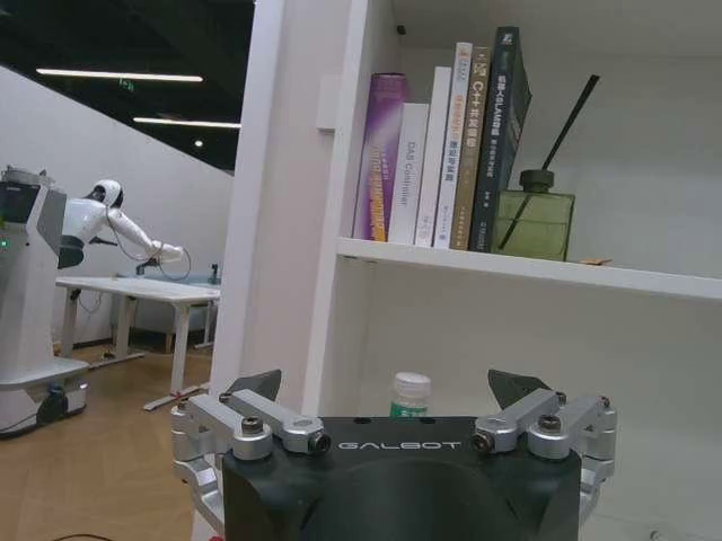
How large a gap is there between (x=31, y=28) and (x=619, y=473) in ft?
24.11

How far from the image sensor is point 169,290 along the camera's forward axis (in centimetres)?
326.8

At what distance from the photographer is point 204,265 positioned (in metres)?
5.55

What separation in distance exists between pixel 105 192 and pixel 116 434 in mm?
1464

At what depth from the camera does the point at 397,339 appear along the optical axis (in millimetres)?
697

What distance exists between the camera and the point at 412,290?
0.69 meters

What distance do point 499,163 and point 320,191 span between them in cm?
32.7

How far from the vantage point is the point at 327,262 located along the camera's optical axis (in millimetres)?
473

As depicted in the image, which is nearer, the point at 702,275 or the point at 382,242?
the point at 382,242

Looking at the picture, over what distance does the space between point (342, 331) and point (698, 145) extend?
1.847ft

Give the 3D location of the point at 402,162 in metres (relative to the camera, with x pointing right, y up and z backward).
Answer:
(0.048, 0.132, -0.520)

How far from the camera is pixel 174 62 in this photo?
6225mm

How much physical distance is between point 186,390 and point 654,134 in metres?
3.13

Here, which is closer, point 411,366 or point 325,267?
point 325,267

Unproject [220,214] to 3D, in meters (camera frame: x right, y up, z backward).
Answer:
(-1.839, 0.791, -5.803)

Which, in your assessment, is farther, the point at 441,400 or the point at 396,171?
the point at 441,400

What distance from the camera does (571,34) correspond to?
60.3 cm

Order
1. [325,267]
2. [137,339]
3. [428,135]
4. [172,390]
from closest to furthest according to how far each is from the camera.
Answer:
[325,267], [428,135], [172,390], [137,339]

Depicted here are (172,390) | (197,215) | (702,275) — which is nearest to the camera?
(702,275)

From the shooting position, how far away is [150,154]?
183.34 inches

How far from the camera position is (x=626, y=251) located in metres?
0.64

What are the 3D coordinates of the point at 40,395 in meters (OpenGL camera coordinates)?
(-1.673, -0.627, -2.300)

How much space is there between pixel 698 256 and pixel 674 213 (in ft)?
0.23
